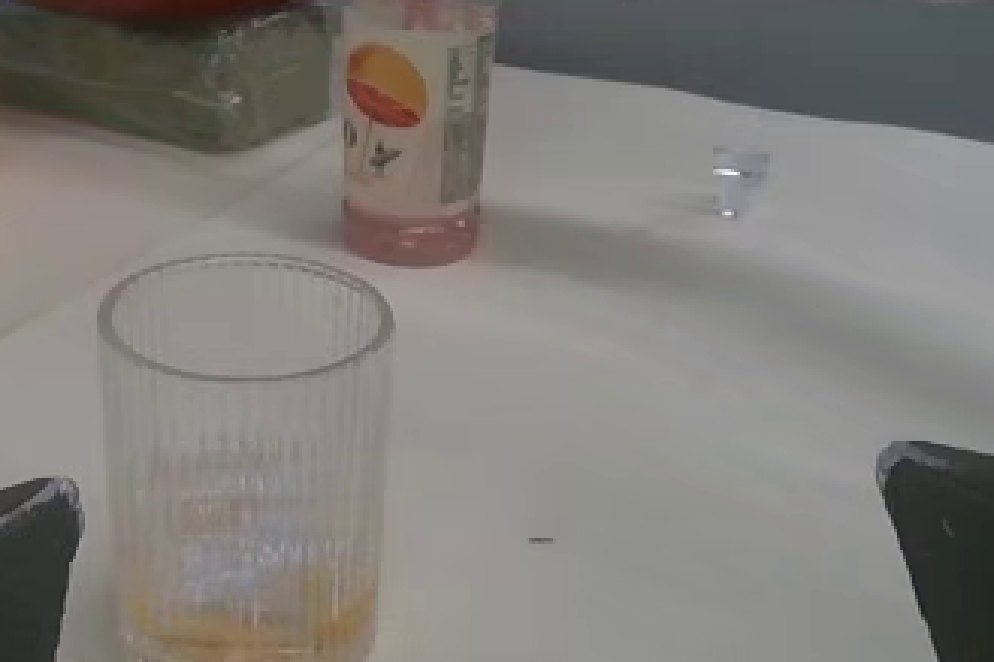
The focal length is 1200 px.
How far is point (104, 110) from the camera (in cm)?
66.1
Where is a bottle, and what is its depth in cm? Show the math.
Location: (418, 22)
Edges: (345, 14), (492, 25)
Size in the image = sqrt((492 - 345)^2 + (25 - 14)^2) = 147 px
True size ≈ 6.3 cm
Depth = focal length * true size / size in the image = 1200 * 6.3 / 147 = 51.4 cm
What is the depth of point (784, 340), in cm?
48.1
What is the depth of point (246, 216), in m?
0.571
